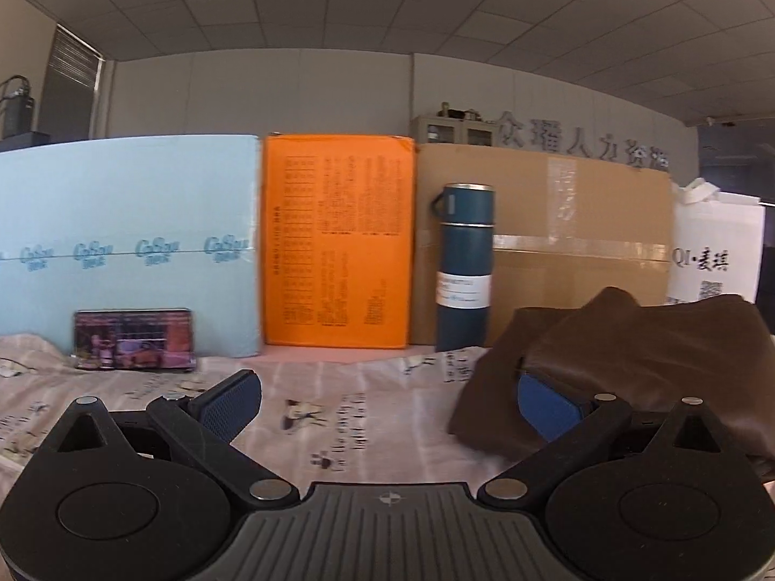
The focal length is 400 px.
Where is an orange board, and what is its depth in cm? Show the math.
Pixel: (336, 241)
Edges: (333, 347), (339, 134)
Apparent span = sqrt((339 - 333)**2 + (347 - 134)**2) = 213 px
Actual span ~ 28.3 cm
Depth = focal length * actual span / apparent span = 400 * 28.3 / 213 = 53.1 cm
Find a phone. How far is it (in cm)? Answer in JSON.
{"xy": [134, 339], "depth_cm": 40.1}
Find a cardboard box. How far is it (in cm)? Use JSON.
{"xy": [578, 247], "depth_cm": 52.1}
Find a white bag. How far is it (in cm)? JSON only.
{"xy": [717, 253], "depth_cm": 51.9}
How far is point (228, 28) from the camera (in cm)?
299.9
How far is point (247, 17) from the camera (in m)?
2.85
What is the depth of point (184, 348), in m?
0.42
